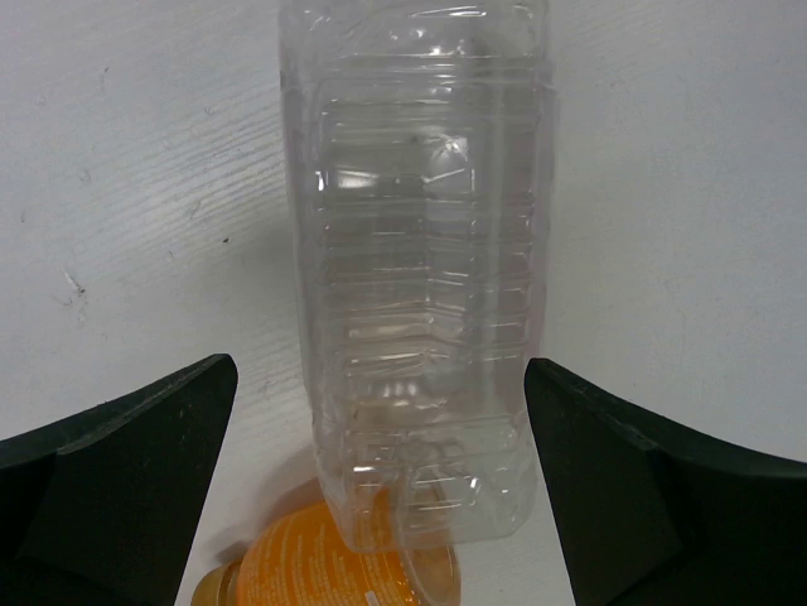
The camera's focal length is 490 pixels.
the orange-filled bottle seen at (317,570) lateral position vs fingertips: left 25 millimetres
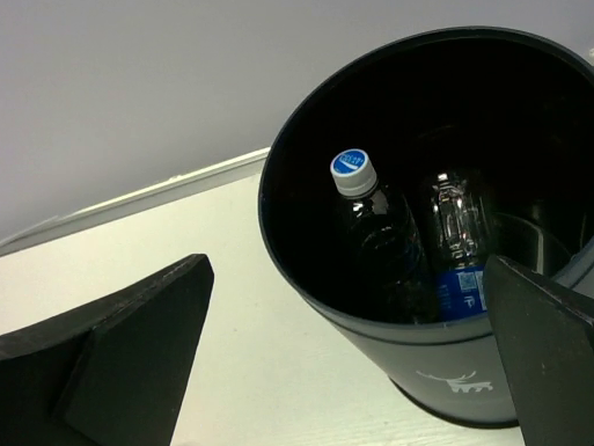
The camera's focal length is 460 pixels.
the blue-label bottle seen at (459,254) lateral position vs fingertips: right 101 millimetres
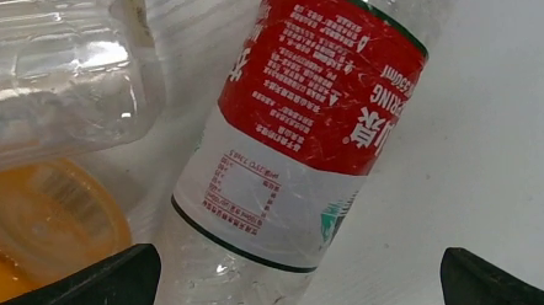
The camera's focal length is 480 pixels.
the filled bottle seen at (15,225) lateral position vs fingertips: left 82 millimetres
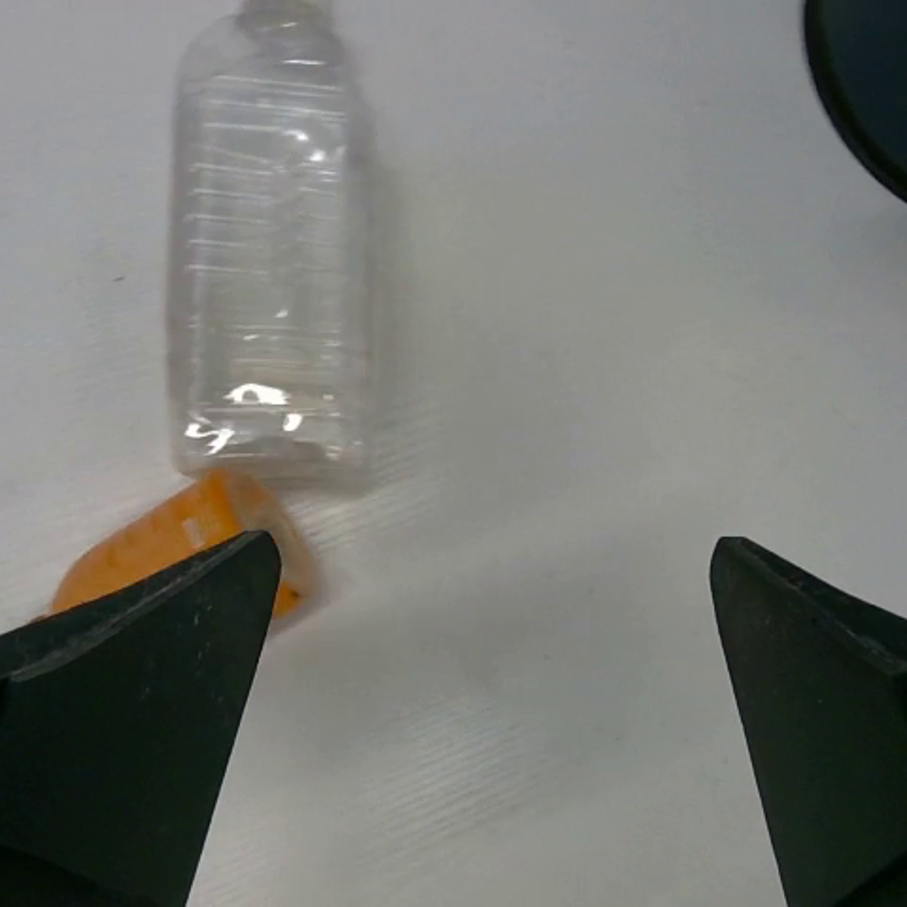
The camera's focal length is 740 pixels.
the orange bottle seen at (182,539) lateral position vs fingertips: left 117 millimetres
